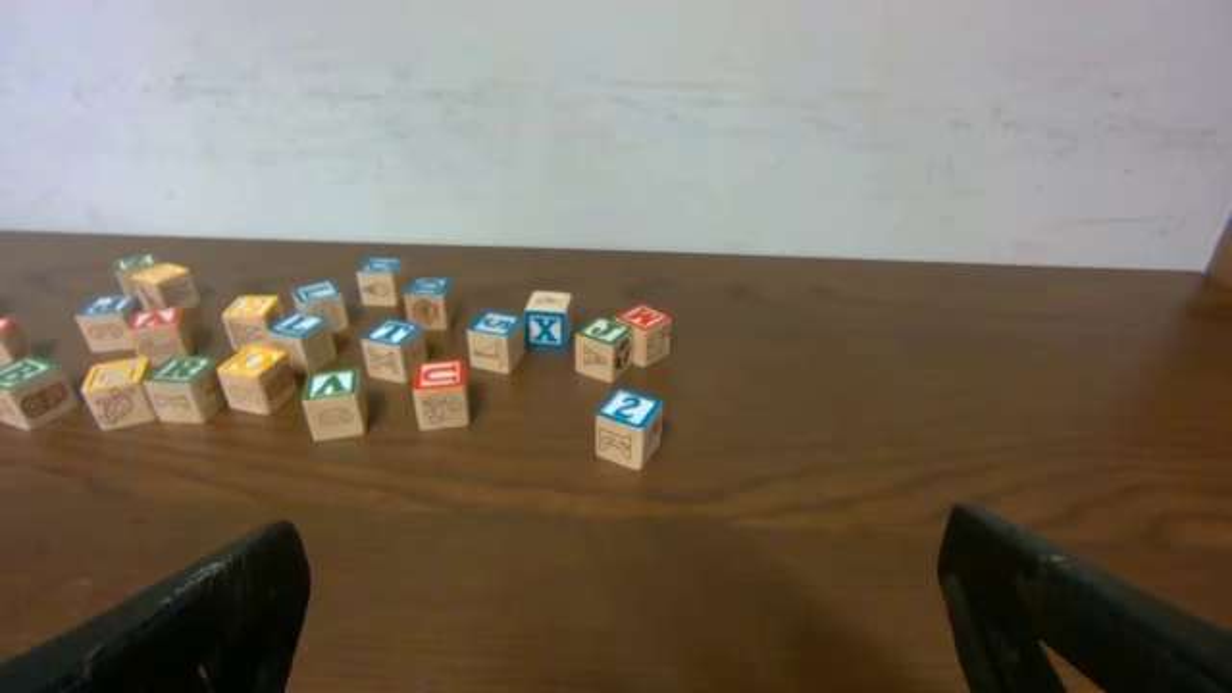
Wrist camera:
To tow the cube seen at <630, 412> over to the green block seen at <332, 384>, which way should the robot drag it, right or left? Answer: left
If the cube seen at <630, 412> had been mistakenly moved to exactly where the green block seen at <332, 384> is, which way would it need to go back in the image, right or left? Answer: right
